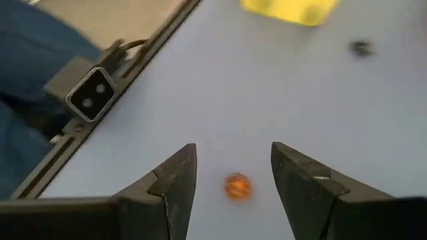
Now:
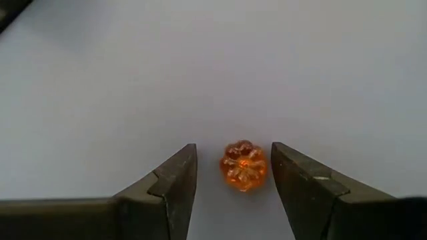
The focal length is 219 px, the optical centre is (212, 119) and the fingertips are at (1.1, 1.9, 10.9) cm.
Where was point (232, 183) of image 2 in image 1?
[230, 193]
